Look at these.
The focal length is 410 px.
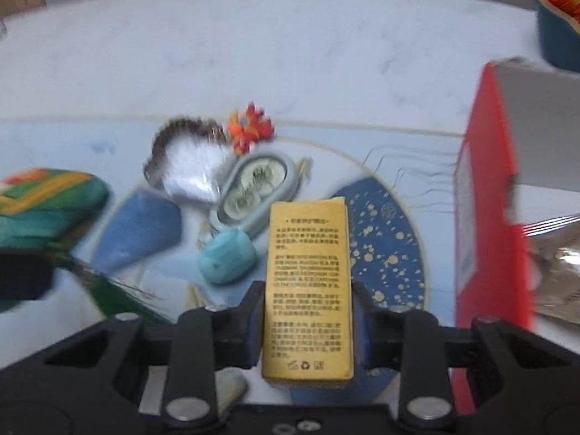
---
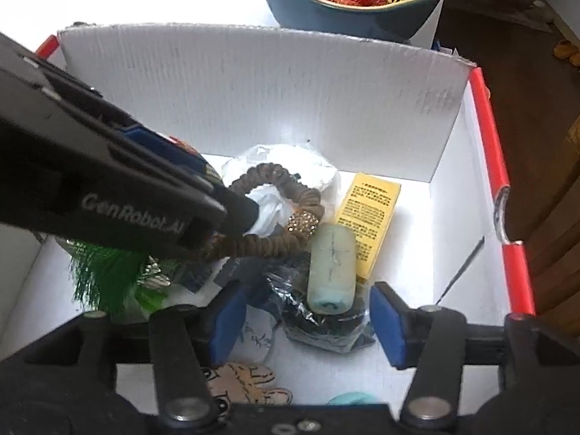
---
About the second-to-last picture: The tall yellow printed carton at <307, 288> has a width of 29 millimetres.
